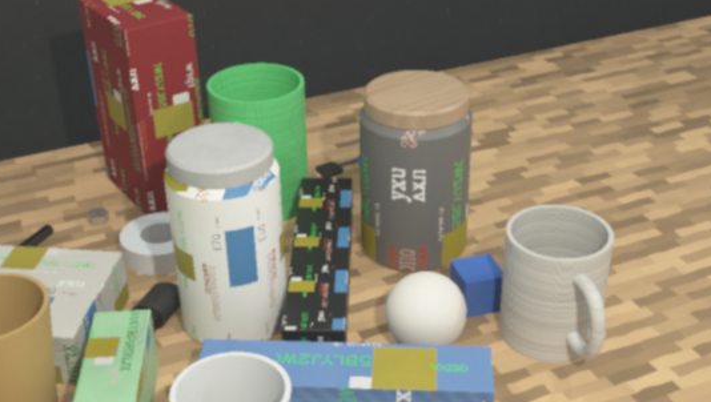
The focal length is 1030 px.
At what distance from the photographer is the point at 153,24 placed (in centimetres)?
80.6

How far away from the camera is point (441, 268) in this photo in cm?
81.5

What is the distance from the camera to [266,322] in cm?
72.4

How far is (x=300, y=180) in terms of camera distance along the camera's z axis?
87.6 centimetres

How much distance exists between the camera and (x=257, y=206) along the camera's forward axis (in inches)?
26.60

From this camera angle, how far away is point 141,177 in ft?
2.846

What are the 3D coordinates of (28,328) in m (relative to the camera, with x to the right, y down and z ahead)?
(-0.189, 0.073, 0.589)

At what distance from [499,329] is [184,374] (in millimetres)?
255

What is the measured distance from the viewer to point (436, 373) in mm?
648

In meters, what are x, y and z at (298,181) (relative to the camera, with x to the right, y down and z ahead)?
(-0.048, -0.016, 0.875)

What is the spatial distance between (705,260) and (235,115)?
392mm

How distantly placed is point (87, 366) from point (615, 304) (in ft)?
1.270

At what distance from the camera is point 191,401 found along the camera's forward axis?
0.595 m

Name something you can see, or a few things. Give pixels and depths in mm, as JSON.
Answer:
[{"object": "jar", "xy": [227, 232], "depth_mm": 674}, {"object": "mug", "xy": [555, 286], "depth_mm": 681}, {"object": "cube", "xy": [478, 284], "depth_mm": 746}]
